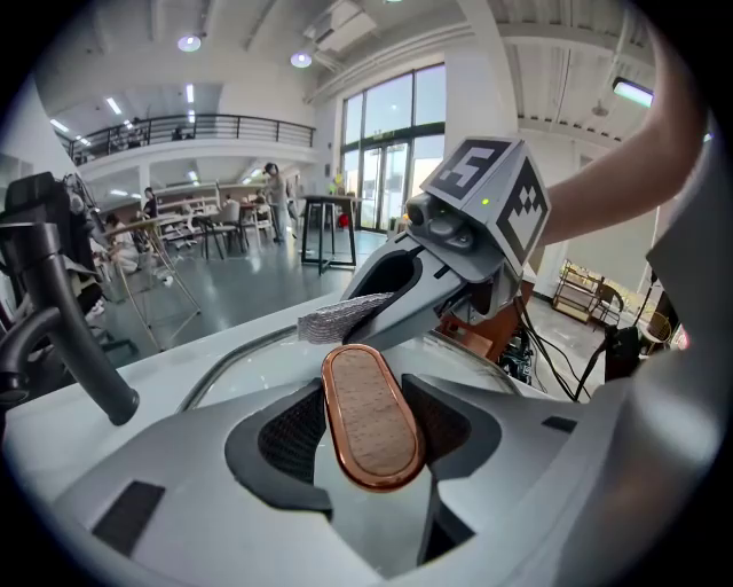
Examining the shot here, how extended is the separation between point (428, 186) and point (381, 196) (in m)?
4.446

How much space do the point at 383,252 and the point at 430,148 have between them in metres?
4.126

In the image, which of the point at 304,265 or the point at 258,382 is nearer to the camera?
the point at 258,382

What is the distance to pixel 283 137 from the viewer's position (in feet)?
12.543

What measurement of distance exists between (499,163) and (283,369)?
0.234m

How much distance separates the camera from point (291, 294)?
4.284 ft

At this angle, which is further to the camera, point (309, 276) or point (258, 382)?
point (309, 276)

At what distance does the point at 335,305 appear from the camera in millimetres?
114

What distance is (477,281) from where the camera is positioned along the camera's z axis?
8.9 centimetres

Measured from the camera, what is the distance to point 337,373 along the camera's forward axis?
9.4cm

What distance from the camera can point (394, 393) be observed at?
0.086 meters

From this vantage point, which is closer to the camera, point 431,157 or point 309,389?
point 309,389

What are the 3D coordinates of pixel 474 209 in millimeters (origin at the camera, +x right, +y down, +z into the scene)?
(59, -43, 76)

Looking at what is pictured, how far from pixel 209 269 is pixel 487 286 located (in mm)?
2450

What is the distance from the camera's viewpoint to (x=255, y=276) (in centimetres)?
155.0

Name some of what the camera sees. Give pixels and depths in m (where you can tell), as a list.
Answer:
- cloth (343, 315): 0.115 m
- glass (229, 368)

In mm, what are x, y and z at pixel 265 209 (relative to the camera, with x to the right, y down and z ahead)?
(-1520, -1289, 2375)

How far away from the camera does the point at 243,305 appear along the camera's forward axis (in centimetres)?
111.0
